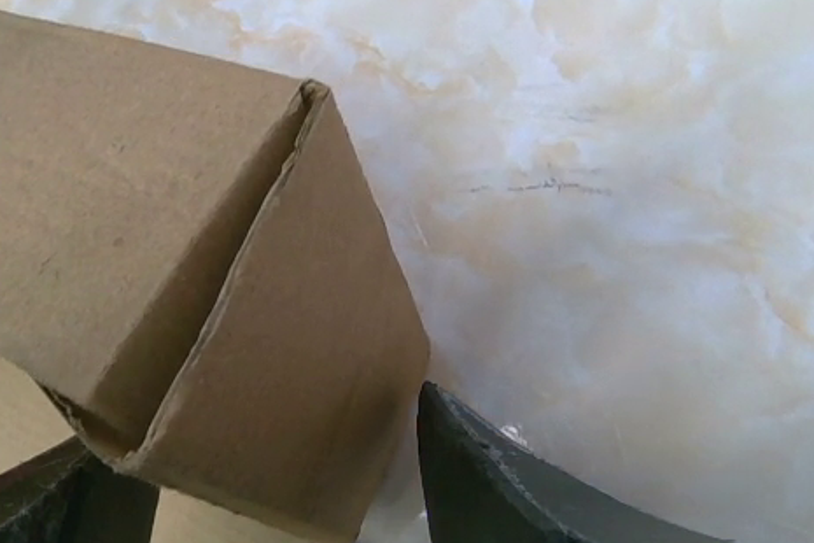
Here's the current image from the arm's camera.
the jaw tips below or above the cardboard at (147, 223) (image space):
below
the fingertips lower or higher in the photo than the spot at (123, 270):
lower
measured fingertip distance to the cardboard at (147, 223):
3.0 in
